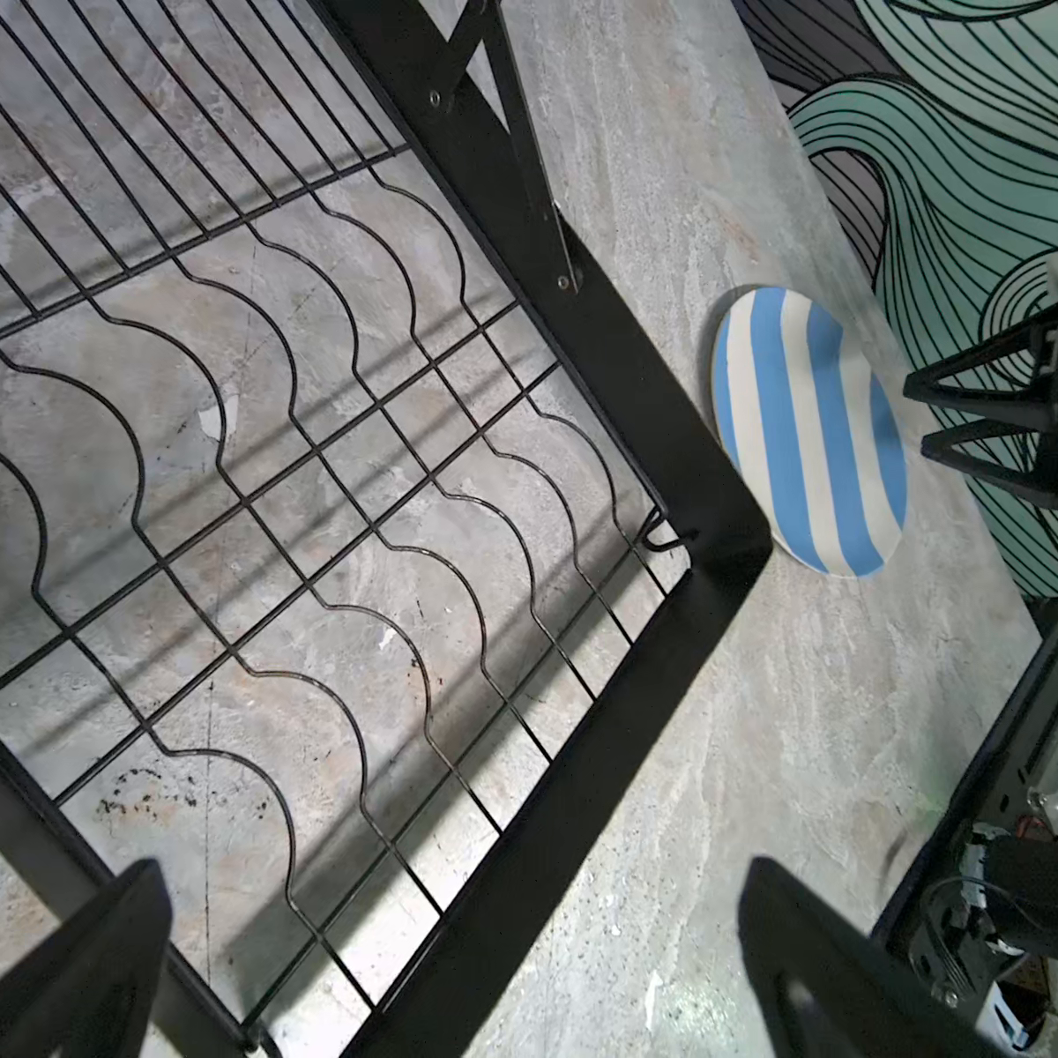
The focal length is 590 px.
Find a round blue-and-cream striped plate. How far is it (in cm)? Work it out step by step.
Pixel: (809, 435)
Endpoints: (737, 300), (884, 561)
Apparent size = sqrt((884 - 737)^2 + (561 - 300)^2) = 300 px
Real size ≈ 20.6 cm
Depth = focal length * real size / apparent size = 590 * 20.6 / 300 = 40.5 cm
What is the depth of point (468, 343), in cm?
28.9
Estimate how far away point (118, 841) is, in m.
0.199
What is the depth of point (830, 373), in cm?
45.3
